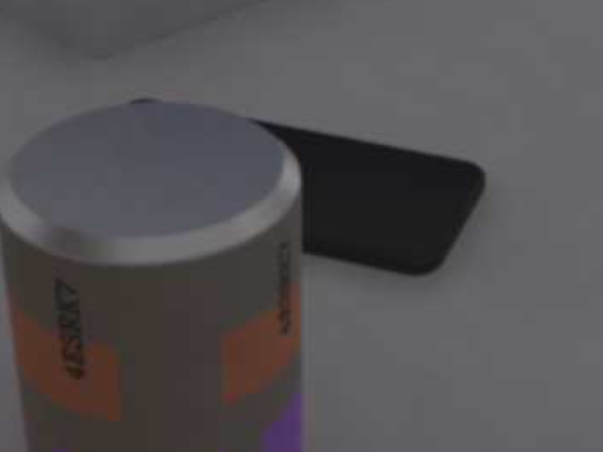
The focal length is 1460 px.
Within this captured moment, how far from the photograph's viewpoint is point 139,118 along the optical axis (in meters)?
0.386

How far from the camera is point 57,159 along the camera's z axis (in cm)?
36.8

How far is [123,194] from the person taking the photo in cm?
35.4

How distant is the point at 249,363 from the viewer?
36.4 centimetres

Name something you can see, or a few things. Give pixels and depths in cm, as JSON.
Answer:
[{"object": "can", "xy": [156, 337], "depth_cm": 34.8}]

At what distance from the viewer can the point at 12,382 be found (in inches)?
18.53

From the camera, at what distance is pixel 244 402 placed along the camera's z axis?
1.211ft

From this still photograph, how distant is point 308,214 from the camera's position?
0.536 m

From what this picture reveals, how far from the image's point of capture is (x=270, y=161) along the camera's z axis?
36.7 cm
